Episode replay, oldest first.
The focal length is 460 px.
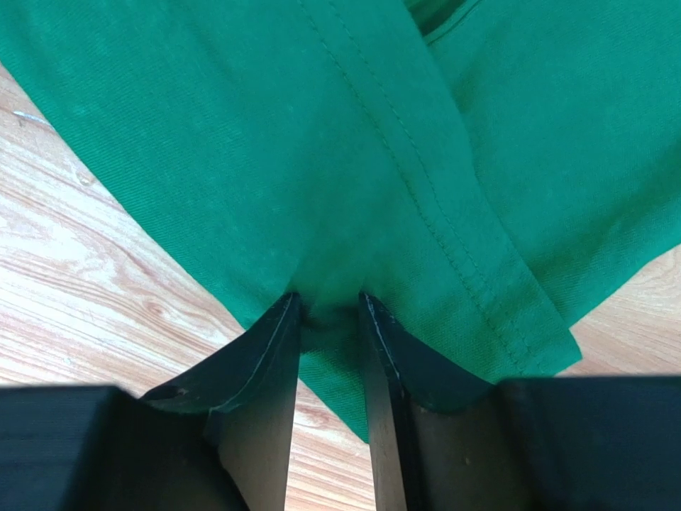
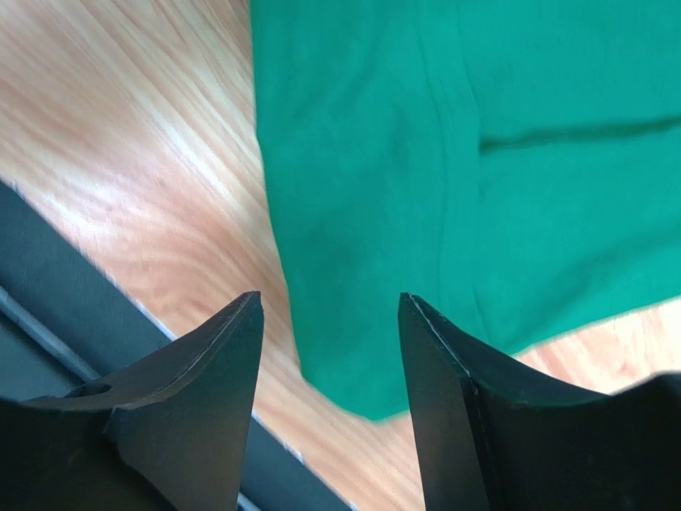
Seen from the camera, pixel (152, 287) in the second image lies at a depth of 7.2 inches.
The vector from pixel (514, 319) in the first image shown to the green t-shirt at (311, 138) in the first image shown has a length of 3.4 inches.
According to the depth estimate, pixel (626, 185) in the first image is 5.4 inches from the camera.
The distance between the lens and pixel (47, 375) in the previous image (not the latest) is 6.5 inches.
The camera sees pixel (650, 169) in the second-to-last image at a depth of 5.3 inches.
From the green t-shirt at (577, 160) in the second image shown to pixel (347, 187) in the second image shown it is 4.7 inches.
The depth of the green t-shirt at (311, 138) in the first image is 5.1 inches.
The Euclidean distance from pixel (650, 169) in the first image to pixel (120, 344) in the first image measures 7.1 inches.
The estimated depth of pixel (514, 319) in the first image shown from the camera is 5.8 inches.
